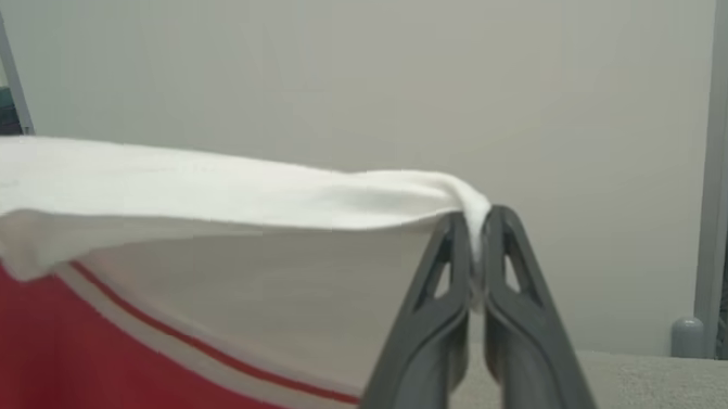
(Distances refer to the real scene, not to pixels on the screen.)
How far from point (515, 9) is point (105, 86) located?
0.55 metres

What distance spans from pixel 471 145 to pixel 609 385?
33.2 centimetres

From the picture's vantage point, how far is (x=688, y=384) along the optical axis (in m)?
0.36

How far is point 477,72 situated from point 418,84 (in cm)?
7.4

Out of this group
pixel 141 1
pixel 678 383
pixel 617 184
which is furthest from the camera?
pixel 141 1

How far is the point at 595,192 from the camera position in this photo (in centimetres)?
60.6

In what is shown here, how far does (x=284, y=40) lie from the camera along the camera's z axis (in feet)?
2.19

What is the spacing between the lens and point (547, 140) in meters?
0.60

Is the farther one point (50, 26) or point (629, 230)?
point (50, 26)

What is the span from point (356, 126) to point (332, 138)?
36 mm

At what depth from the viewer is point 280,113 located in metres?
0.70

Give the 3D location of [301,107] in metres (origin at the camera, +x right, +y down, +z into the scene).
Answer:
(-0.078, -0.122, 0.692)

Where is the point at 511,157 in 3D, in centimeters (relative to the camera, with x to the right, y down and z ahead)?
(17.6, -5.4, 62.5)

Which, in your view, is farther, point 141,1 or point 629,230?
point 141,1

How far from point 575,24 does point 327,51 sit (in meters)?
0.30

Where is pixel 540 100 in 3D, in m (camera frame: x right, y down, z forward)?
(0.203, -0.119, 0.590)

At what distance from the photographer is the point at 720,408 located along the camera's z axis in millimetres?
338

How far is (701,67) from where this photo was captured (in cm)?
51.9

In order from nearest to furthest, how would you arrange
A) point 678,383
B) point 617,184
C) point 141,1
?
point 678,383 < point 617,184 < point 141,1

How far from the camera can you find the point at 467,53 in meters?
0.60

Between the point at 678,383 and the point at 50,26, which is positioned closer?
the point at 678,383

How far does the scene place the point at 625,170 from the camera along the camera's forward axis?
1.921 ft

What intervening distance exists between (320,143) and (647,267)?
435 mm
